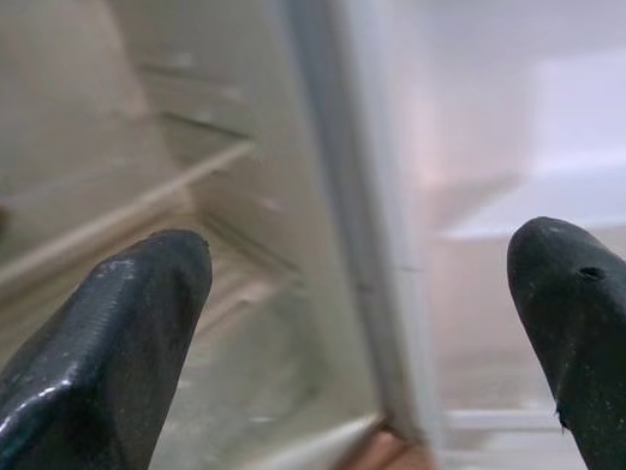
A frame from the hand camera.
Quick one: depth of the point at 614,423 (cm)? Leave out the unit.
6.8
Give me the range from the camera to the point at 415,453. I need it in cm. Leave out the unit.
66.3
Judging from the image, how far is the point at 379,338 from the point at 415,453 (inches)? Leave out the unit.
9.1
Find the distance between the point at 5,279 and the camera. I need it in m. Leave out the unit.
0.396
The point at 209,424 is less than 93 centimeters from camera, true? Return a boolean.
True
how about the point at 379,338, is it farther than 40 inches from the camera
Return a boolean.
False
